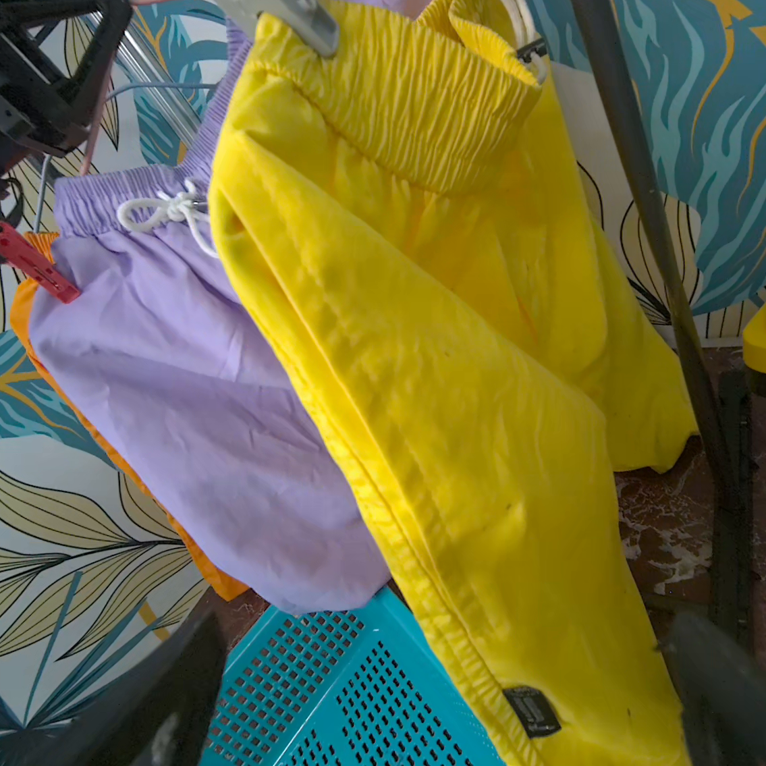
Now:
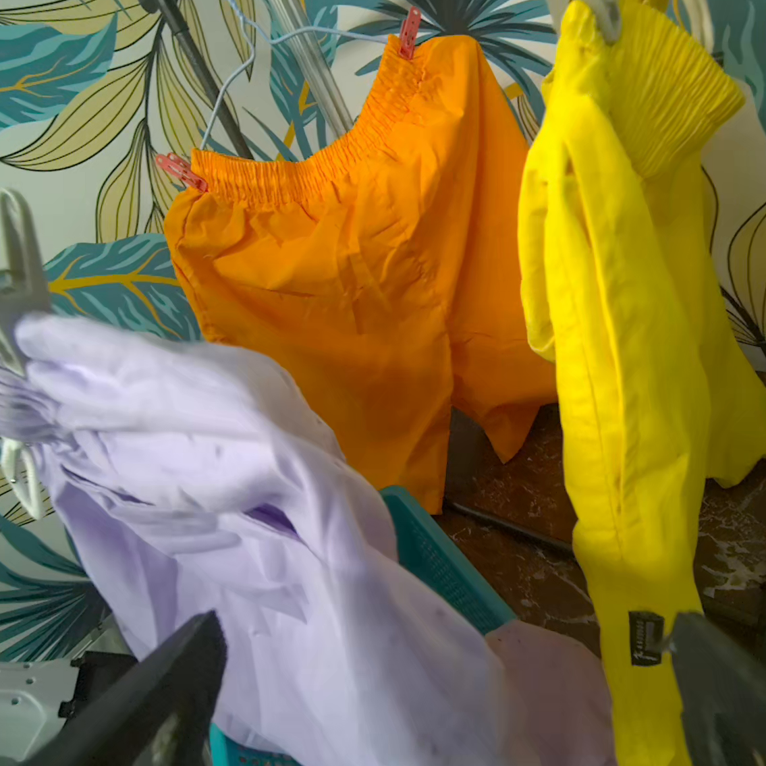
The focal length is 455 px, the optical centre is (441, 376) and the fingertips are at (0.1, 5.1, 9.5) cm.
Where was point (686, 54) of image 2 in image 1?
[438, 54]
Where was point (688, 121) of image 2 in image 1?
[471, 125]
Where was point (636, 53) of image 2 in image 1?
[372, 62]
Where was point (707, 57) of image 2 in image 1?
[471, 53]
